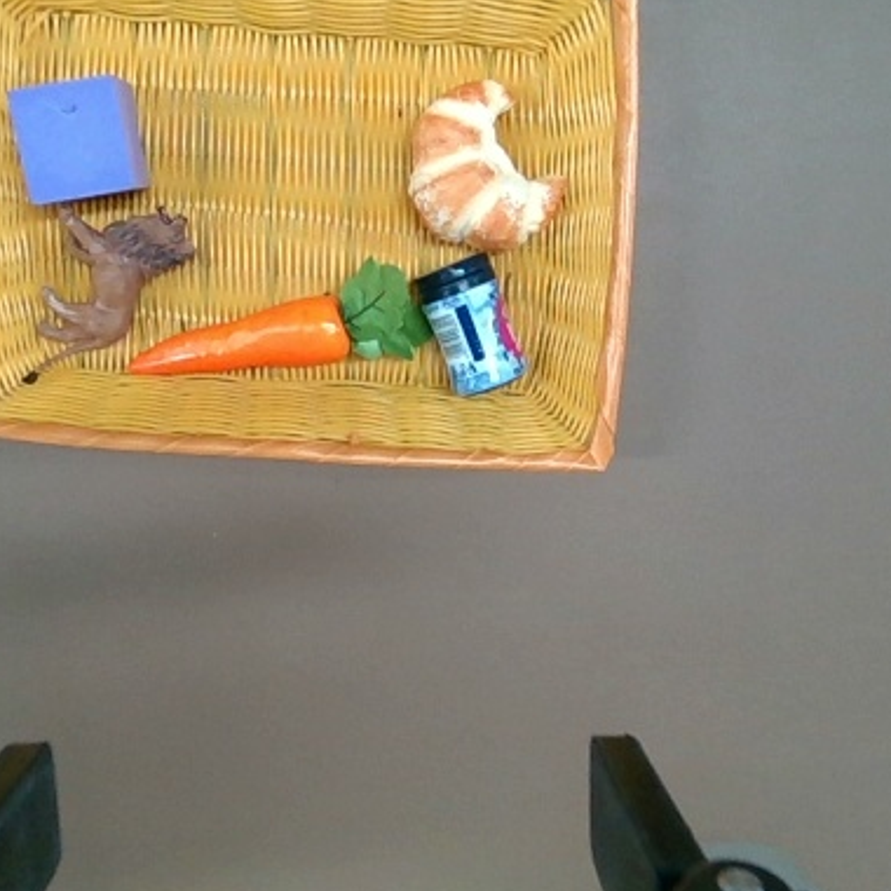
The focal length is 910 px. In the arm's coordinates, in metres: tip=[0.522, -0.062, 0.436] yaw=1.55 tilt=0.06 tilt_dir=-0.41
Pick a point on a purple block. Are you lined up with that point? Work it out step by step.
Purple block: at (78, 139)
Spot straight below the gripper: (379, 403)
Gap right in the image ~ -0.164 m
Gap up in the image ~ 0.157 m
Image right, in the arm's axes = (cos(yaw), sin(yaw)) = (cos(1.55), sin(1.55)) = (0.021, 1.000)
Image up, in the arm's axes = (-sin(yaw), cos(yaw)) = (-1.000, 0.021)
Move = gap right * image right + gap up * image up = -0.164 * (0.021, 1.000) + 0.157 * (-1.000, 0.021) = (-0.160, -0.161) m
New position = tip + move = (0.522, -0.062) + (-0.160, -0.161) = (0.362, -0.223) m
Length of the move = sqrt((-0.160)**2 + (-0.161)**2) = 0.227 m
Lined up (within 0.02 m)? 0.227 >= 0.02, so no
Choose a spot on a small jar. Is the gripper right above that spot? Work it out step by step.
Small jar: at (470, 322)
Spot straight below the gripper: (379, 403)
Gap right in the image ~ 0.055 m
Gap up in the image ~ 0.051 m
Image right, in the arm's axes = (cos(yaw), sin(yaw)) = (cos(1.55), sin(1.55)) = (0.021, 1.000)
Image up, in the arm's axes = (-sin(yaw), cos(yaw)) = (-1.000, 0.021)
Move = gap right * image right + gap up * image up = 0.055 * (0.021, 1.000) + 0.051 * (-1.000, 0.021) = (-0.050, 0.056) m
New position = tip + move = (0.522, -0.062) + (-0.050, 0.056) = (0.472, -0.006) m
Length of the move = sqrt((-0.050)**2 + 0.056**2) = 0.075 m
Lined up (within 0.02 m)? 0.075 >= 0.02, so no
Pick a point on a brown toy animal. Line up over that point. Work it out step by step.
Brown toy animal: at (113, 270)
Spot straight below the gripper: (379, 403)
Gap right in the image ~ -0.160 m
Gap up in the image ~ 0.084 m
Image right, in the arm's axes = (cos(yaw), sin(yaw)) = (cos(1.55), sin(1.55)) = (0.021, 1.000)
Image up, in the arm's axes = (-sin(yaw), cos(yaw)) = (-1.000, 0.021)
Move = gap right * image right + gap up * image up = -0.160 * (0.021, 1.000) + 0.084 * (-1.000, 0.021) = (-0.087, -0.158) m
New position = tip + move = (0.522, -0.062) + (-0.087, -0.158) = (0.435, -0.220) m
Length of the move = sqrt((-0.087)**2 + (-0.158)**2) = 0.180 m
Lined up before the move (within 0.02 m)? 0.180 >= 0.02, so no
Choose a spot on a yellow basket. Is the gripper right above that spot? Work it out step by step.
Yellow basket: at (582, 160)
Spot straight below the gripper: (379, 403)
Gap right in the image ~ 0.122 m
Gap up in the image ~ 0.146 m
Image right, in the arm's axes = (cos(yaw), sin(yaw)) = (cos(1.55), sin(1.55)) = (0.021, 1.000)
Image up, in the arm's axes = (-sin(yaw), cos(yaw)) = (-1.000, 0.021)
Move = gap right * image right + gap up * image up = 0.122 * (0.021, 1.000) + 0.146 * (-1.000, 0.021) = (-0.143, 0.125) m
New position = tip + move = (0.522, -0.062) + (-0.143, 0.125) = (0.379, 0.063) m
Length of the move = sqrt((-0.143)**2 + 0.125**2) = 0.190 m
Lined up (within 0.02 m)? 0.190 >= 0.02, so no
